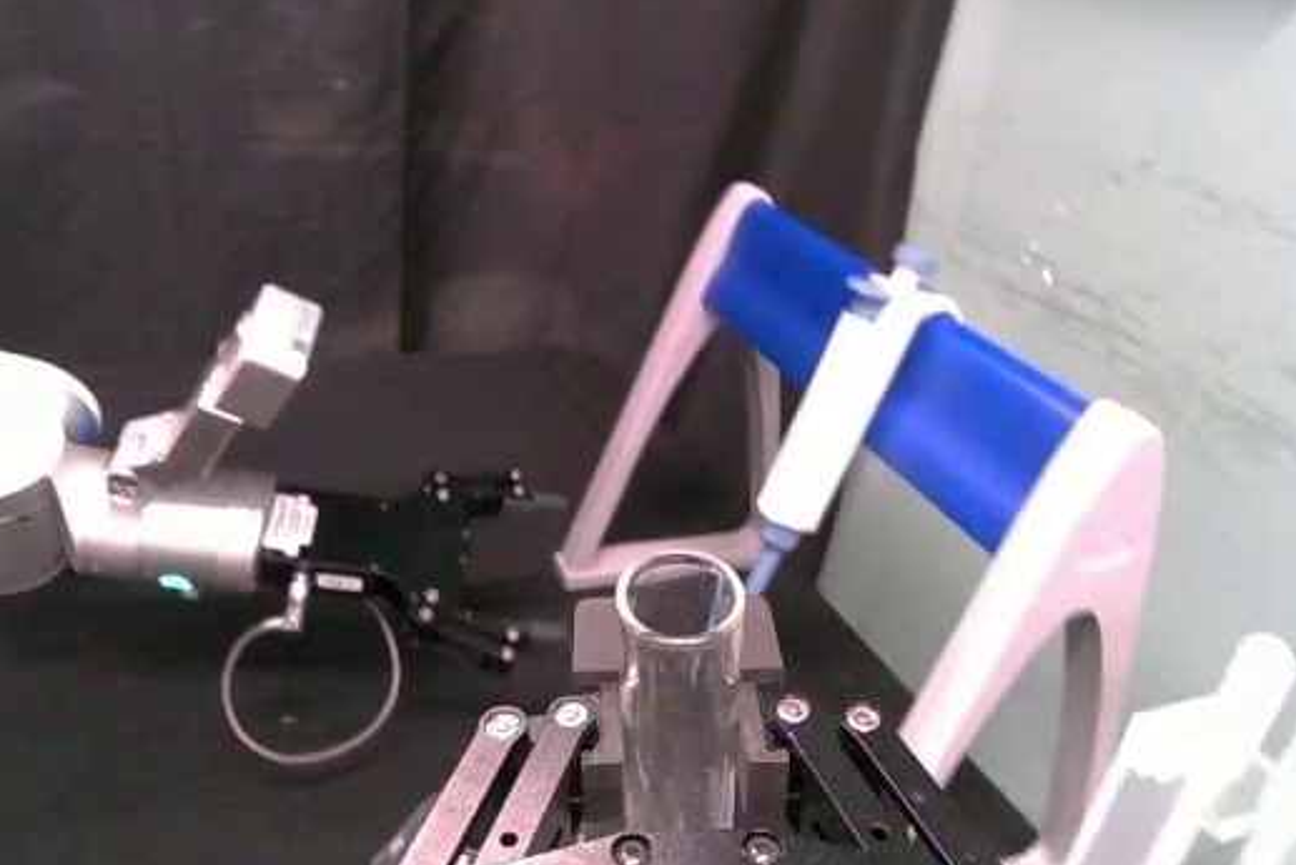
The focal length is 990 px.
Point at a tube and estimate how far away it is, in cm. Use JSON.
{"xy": [680, 600], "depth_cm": 14.6}
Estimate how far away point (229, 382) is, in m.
0.376
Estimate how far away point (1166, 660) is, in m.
0.756
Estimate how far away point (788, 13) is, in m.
0.890
